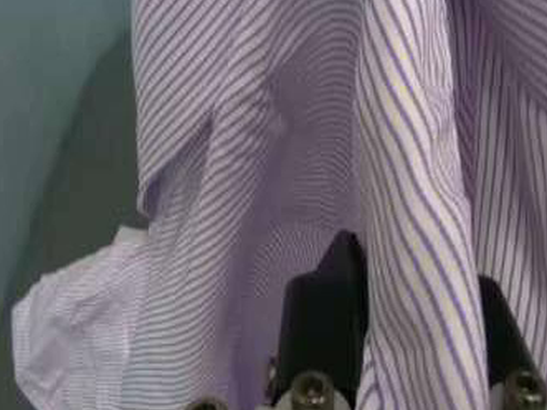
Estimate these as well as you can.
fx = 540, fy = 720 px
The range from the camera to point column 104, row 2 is 81.0cm.
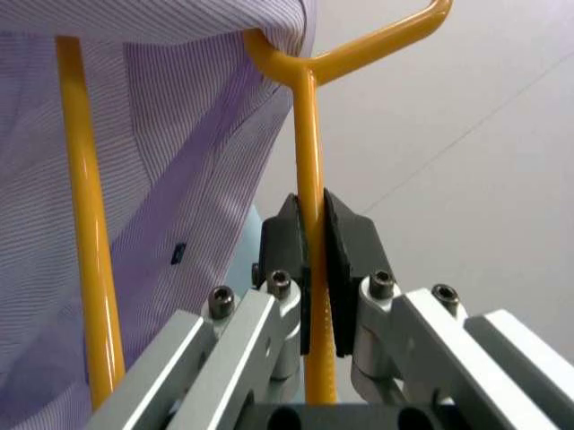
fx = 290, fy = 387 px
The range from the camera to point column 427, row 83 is 74.9cm.
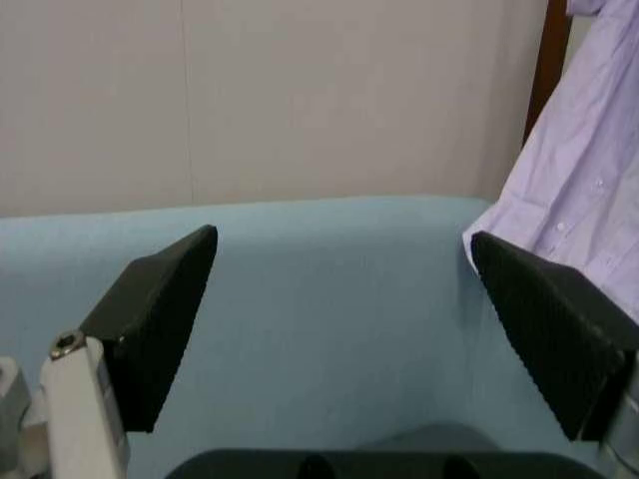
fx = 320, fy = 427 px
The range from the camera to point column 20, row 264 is 44.8cm.
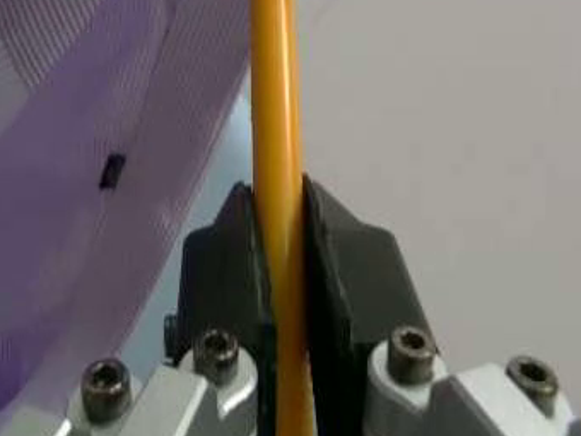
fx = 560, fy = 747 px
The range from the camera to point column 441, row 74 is 65.1cm.
